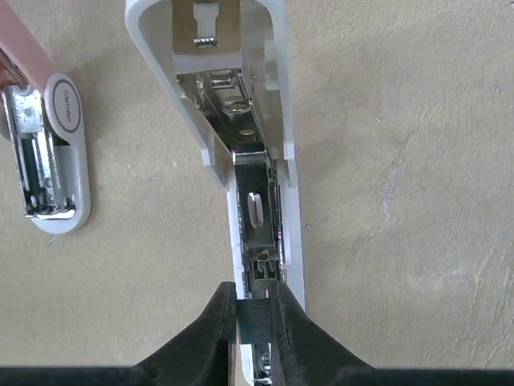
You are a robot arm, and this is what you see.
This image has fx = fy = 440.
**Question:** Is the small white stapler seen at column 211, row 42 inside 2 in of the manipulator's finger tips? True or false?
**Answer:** False

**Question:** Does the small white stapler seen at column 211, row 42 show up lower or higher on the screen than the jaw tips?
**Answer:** Higher

